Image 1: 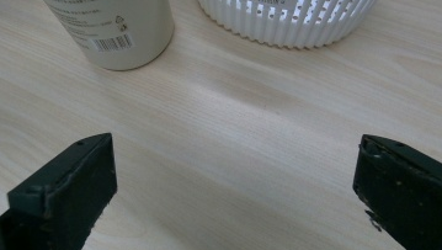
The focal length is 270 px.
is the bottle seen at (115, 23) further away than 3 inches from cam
Yes
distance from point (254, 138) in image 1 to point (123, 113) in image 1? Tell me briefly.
About 4 inches, straight-line.
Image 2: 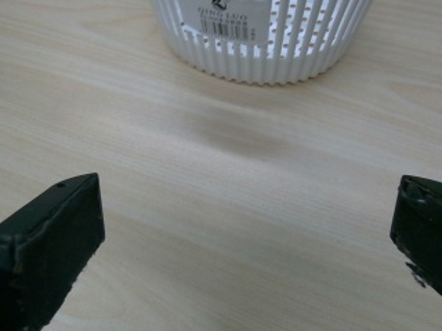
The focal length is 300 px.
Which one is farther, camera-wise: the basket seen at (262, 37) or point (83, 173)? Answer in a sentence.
It would be point (83, 173).
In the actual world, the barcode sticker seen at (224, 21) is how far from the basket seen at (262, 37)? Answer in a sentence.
My estimate is 1 inch.
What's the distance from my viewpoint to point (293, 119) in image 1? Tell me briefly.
Estimated at 7 inches.
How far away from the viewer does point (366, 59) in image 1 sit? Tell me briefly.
About 8 inches from the camera.
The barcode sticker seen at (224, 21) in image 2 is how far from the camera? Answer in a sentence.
The camera is 6 inches from the barcode sticker seen at (224, 21) in image 2.
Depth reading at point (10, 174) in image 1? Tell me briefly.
7 inches, roughly.
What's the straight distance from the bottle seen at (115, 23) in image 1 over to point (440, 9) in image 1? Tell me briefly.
Best guess: 10 inches.
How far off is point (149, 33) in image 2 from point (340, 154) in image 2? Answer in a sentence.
I get 7 inches.
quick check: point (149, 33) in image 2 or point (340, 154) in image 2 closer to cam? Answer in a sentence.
Point (340, 154) in image 2 is nearer the lens.
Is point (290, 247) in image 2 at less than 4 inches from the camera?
No
